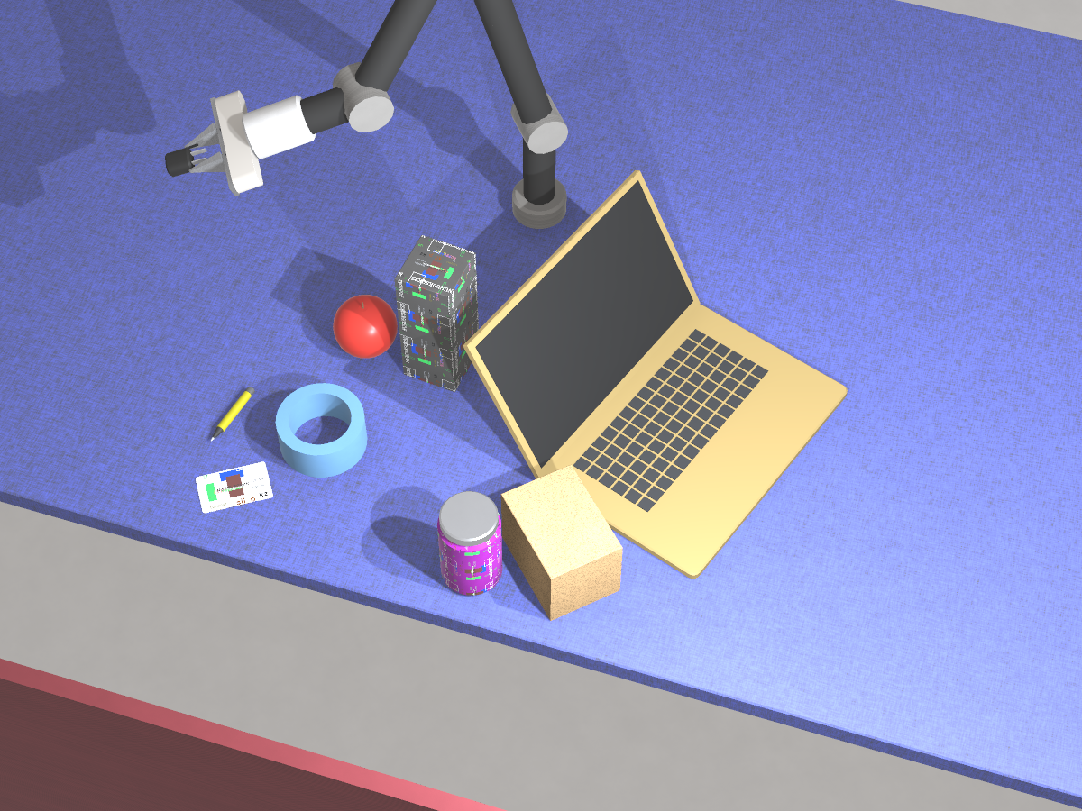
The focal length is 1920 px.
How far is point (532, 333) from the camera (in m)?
2.27
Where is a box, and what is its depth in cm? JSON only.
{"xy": [436, 312], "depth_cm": 228.6}
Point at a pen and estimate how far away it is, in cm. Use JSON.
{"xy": [233, 412], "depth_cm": 237.7}
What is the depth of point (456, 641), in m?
3.11
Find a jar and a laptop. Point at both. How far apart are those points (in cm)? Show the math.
Jar: pixel (470, 542), depth ≈ 214.0 cm
Laptop: pixel (646, 387), depth ≈ 239.7 cm
Difference across the image ≈ 27.5 cm
Depth difference = 239.7 - 214.0 = 25.7 cm
Total distance = √(difference across the image² + depth difference²) = √(27.5² + 25.7²) = 37.6 cm
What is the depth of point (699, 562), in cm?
224.8
